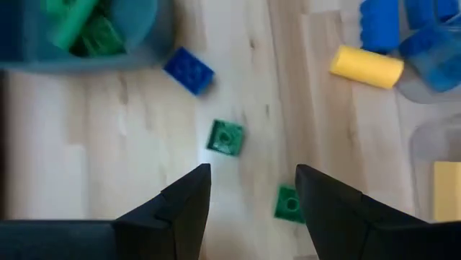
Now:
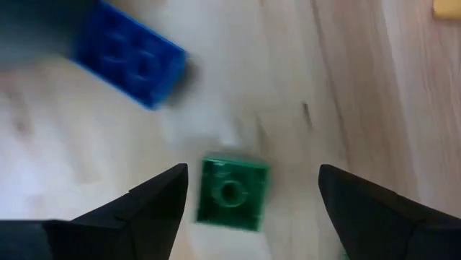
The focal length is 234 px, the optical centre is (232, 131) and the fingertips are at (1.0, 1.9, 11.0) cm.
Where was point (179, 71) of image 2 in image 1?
[210, 80]
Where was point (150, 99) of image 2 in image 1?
[195, 90]
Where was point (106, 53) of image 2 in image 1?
[178, 68]
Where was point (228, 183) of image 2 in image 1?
[224, 131]
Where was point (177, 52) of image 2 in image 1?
[210, 72]
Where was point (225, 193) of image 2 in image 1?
[221, 137]
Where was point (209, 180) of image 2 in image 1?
[215, 130]
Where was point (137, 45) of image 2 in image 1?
[192, 66]
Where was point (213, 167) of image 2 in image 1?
[219, 122]
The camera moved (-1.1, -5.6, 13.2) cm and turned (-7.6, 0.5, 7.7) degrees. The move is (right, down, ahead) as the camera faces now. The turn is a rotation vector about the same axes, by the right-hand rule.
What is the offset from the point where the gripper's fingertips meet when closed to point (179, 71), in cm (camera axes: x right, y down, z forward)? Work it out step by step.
Same point in image 1: (210, 80)
Lens distortion: small
Without the rotation = (210, 80) rotated by (7.6, -0.5, -7.7) degrees = (198, 50)
Parallax in y = 50 - 71 = -21 px
Pixels from centre = 50 - 131 = -81 px
Depth = (focal length * move down - pixels from centre * move ahead) / parallax = (234 * (-5.6) - (-81) * 13.2) / (-21) = (-1310.4 - (-1069.2)) / (-21) = -241.2 / (-21) = 11.5 cm
Right of the camera = (x - centre x) * depth / focal length = (179 - 232) * 11.5 / 234 = -2.6 cm
Down from the camera = (y - centre y) * depth / focal length = (71 - 131) * 11.5 / 234 = -2.9 cm
Offset = (right, down, depth) - fingertips = (-2.6, -2.9, 11.5) - (1.0, 1.9, 11.0) = (-3.6, -4.8, 0.5) cm
Is that point where the fingertips would close? no
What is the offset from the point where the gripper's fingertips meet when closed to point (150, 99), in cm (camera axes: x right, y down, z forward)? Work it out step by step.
Same point in image 1: (195, 90)
Lens distortion: small
Without the rotation = (195, 90) rotated by (7.6, -0.5, -7.7) degrees = (184, 63)
Parallax in y = 63 - 99 = -36 px
Pixels from centre = 63 - 131 = -68 px
Depth = (focal length * move down - pixels from centre * move ahead) / parallax = (234 * (-5.6) - (-68) * 13.2) / (-36) = (-1310.4 - (-897.6)) / (-36) = -412.8 / (-36) = 11.5 cm
Right of the camera = (x - centre x) * depth / focal length = (150 - 232) * 11.5 / 234 = -4.0 cm
Down from the camera = (y - centre y) * depth / focal length = (99 - 131) * 11.5 / 234 = -1.6 cm
Offset = (right, down, depth) - fingertips = (-4.0, -1.6, 11.5) - (1.0, 1.9, 11.0) = (-5.0, -3.5, 0.5) cm
Is that point where the fingertips would close? no
